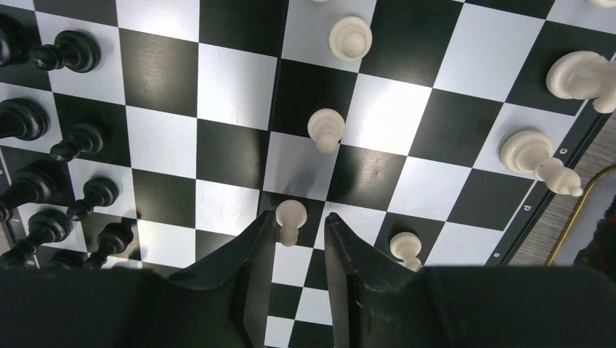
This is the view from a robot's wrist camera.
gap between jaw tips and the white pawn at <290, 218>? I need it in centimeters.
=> Approximately 0.5 centimeters.
